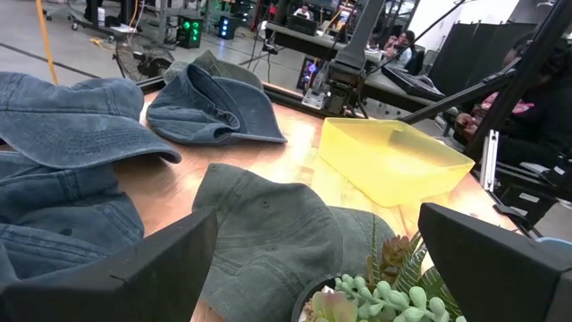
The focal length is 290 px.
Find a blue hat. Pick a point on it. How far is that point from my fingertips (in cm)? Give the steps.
Where the fingertips would meet: pixel (315, 214), depth ≈ 11.0 cm
Blue hat: pixel (209, 110), depth ≈ 49.2 cm
Forward = object depth - fingertip depth = 49.2 - 11.0 = 38.2 cm
Right of the fingertips ≈ -14.4 cm
Down from the fingertips ≈ -11.0 cm
Distance = √(forward² + right² + down²) = √(38.2² + (-14.4)² + (-11.0)²) = 42.3 cm
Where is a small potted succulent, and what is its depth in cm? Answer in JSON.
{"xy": [398, 295], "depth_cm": 14.6}
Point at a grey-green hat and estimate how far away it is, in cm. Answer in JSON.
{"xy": [290, 241], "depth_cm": 24.4}
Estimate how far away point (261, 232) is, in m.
0.258
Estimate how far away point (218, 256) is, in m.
0.232
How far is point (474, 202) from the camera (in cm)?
55.9
